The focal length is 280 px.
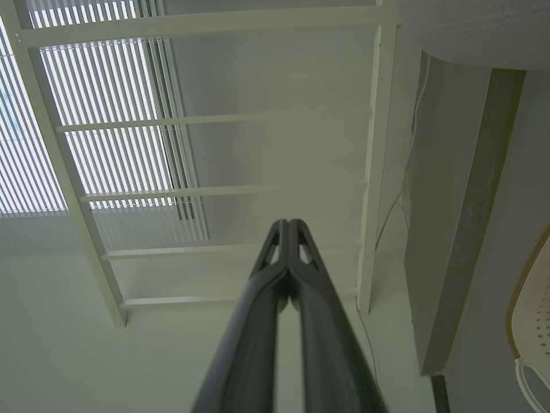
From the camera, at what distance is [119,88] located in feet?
3.03

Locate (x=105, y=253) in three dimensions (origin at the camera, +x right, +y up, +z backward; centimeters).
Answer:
(-56.6, -15.6, -93.7)

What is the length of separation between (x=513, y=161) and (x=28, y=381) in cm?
161.3

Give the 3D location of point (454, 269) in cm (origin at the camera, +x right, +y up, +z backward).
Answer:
(47.5, -16.8, -72.8)

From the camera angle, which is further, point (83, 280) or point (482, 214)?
point (83, 280)

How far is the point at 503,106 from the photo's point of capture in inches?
21.71

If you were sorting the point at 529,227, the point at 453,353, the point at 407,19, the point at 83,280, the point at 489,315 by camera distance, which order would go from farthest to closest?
the point at 83,280, the point at 453,353, the point at 489,315, the point at 529,227, the point at 407,19

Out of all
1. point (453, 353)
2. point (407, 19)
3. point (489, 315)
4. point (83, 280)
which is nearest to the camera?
point (407, 19)

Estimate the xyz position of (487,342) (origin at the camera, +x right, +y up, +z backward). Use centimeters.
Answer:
(54.1, -34.6, -68.9)

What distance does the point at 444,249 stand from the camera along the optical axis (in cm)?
73.9

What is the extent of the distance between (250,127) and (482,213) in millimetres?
734

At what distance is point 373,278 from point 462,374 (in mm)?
373

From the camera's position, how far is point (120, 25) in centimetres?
62.6

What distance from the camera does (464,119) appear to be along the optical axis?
2.036 ft

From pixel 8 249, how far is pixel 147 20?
124.8cm

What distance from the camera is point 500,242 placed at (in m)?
0.63

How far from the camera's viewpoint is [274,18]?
0.62 meters

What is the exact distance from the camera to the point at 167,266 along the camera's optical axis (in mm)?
1064

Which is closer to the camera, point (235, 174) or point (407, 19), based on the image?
point (407, 19)

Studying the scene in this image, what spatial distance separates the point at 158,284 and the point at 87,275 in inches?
13.21

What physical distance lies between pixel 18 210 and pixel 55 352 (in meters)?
0.64

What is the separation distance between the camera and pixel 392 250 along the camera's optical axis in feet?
3.44

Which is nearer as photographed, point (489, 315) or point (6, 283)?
point (489, 315)
